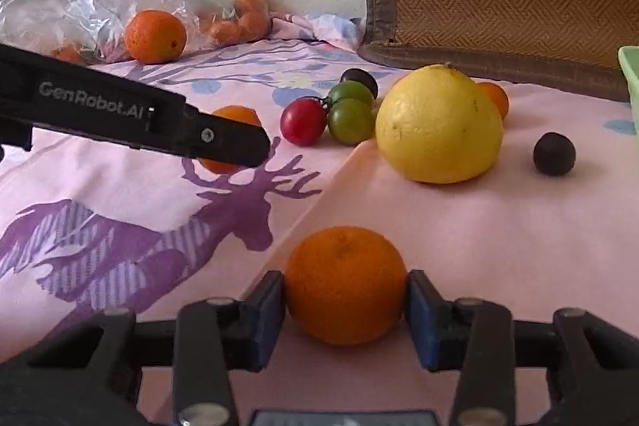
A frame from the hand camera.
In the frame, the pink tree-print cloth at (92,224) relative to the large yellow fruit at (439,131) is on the left.
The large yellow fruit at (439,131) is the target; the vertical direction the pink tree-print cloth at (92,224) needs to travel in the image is up.
